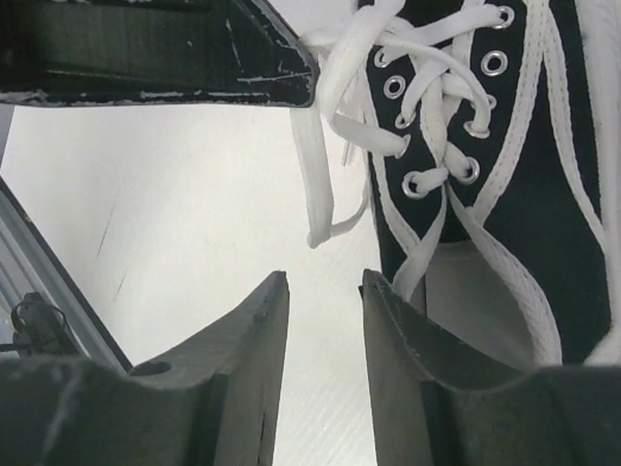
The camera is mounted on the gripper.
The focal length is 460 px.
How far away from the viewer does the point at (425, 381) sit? 6.4 cm
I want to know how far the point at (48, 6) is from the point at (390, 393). 11.0 cm
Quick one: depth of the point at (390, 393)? 8.6 cm
